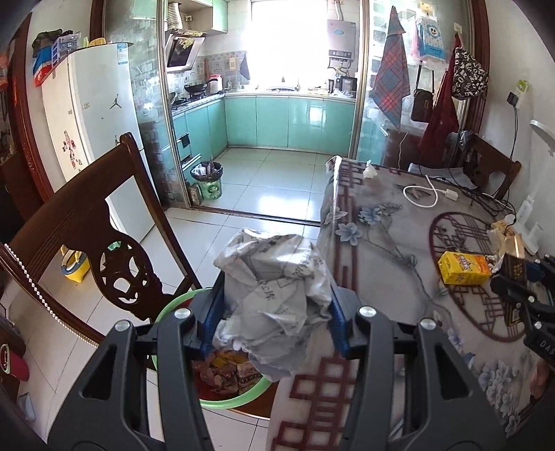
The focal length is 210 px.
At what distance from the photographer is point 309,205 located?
5.802 feet

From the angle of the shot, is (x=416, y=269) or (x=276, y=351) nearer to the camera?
(x=276, y=351)

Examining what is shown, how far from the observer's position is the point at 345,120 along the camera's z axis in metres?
2.28

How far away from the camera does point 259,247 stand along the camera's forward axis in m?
0.10

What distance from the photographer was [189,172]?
1.75m

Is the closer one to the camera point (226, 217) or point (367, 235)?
point (367, 235)

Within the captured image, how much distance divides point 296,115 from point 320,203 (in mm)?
1266

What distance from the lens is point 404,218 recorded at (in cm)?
45.9

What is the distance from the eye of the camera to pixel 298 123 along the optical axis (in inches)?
96.03

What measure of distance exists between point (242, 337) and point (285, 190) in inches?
74.40

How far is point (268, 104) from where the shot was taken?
235.1 centimetres

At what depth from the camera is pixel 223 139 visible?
8.668 ft

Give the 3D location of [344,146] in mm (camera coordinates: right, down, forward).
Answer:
(859, -901, 2492)

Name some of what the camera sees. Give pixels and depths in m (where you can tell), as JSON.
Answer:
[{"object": "white cable", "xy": [421, 194]}, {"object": "tissue", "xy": [369, 170], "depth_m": 0.597}, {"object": "green-rimmed red trash basin", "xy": [228, 381], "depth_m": 0.381}, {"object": "small green bin", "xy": [207, 180], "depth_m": 1.697}, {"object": "crumpled grey paper wad", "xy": [273, 288], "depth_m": 0.085}, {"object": "patterned table", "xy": [398, 243], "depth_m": 0.398}]

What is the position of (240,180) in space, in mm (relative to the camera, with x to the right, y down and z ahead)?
(-361, -372, 2096)

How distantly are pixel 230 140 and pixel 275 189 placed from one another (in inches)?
50.80

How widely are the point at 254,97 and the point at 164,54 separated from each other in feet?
4.88

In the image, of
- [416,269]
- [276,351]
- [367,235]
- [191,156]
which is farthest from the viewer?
[191,156]
